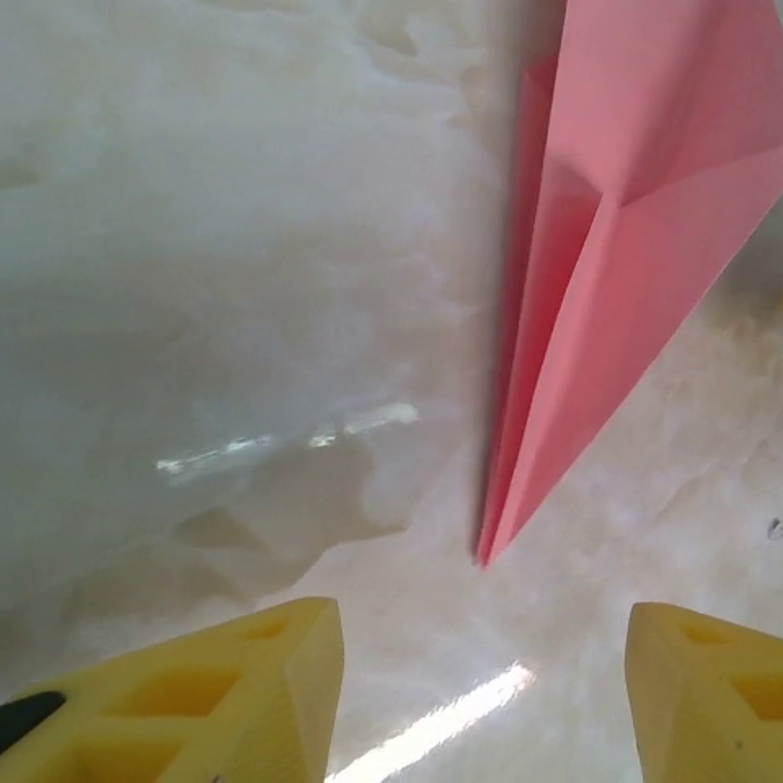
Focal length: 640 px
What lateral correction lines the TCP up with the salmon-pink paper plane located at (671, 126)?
Right 5.6 centimetres

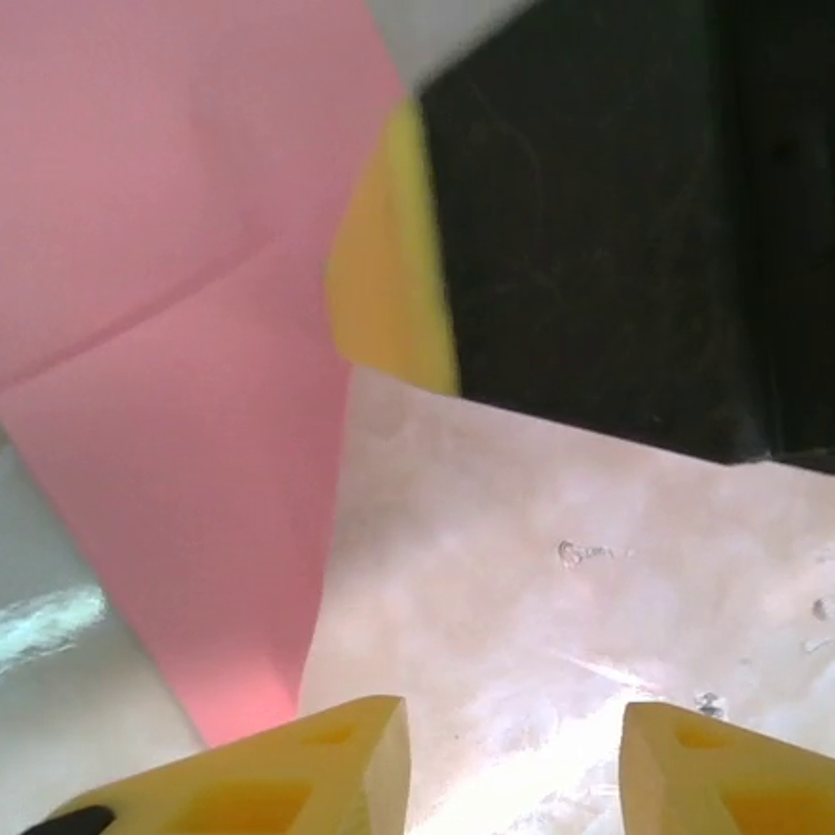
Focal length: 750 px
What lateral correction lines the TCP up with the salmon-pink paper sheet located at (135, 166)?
Left 7.6 centimetres

